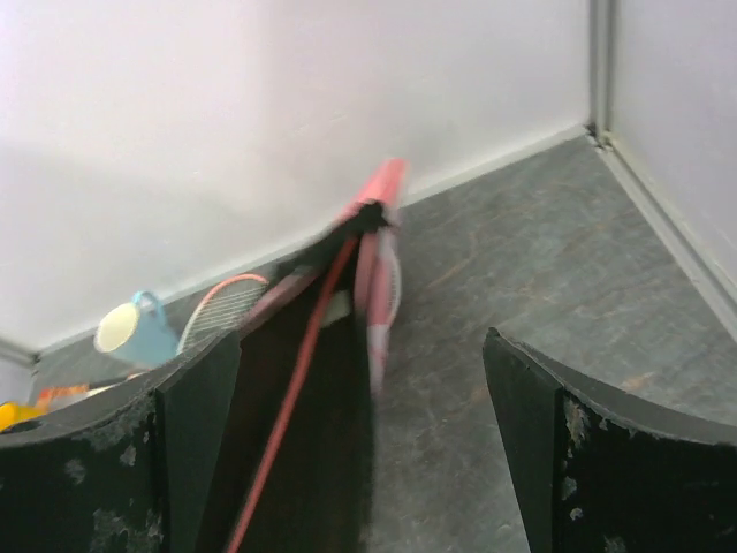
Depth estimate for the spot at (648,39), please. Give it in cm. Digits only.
50.1

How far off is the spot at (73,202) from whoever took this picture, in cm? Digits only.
67.0

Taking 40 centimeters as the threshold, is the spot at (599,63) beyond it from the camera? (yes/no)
yes

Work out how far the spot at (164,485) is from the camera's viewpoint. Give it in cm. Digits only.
9.5

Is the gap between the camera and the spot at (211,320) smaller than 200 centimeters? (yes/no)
yes

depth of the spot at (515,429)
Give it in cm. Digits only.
11.9

